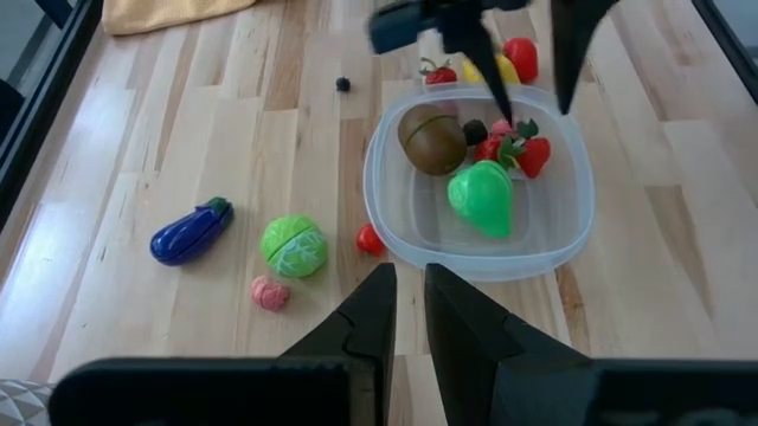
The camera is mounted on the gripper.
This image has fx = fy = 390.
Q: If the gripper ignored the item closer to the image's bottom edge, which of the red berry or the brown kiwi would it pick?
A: The brown kiwi.
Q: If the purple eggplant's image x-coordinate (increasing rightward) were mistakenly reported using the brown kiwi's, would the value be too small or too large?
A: Too large.
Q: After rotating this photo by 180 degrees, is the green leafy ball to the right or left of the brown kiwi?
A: Right.
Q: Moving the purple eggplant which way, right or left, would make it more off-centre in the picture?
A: Left.
